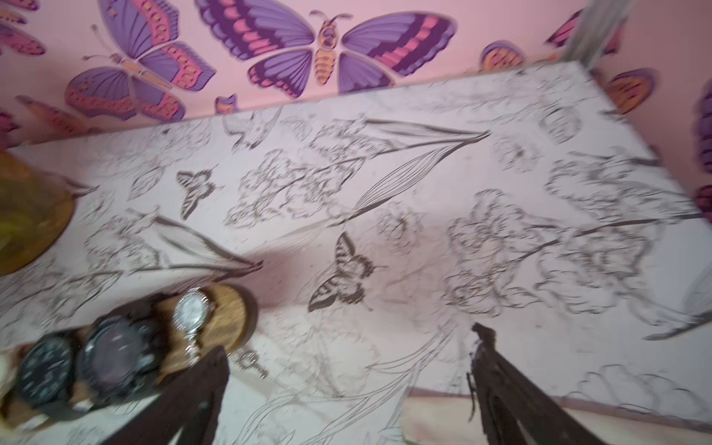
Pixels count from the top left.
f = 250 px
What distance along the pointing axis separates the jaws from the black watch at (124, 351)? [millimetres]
About 52 millimetres
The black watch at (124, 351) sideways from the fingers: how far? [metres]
Left by 0.16 metres
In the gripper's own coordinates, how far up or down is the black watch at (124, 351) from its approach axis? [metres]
Down by 0.07 metres
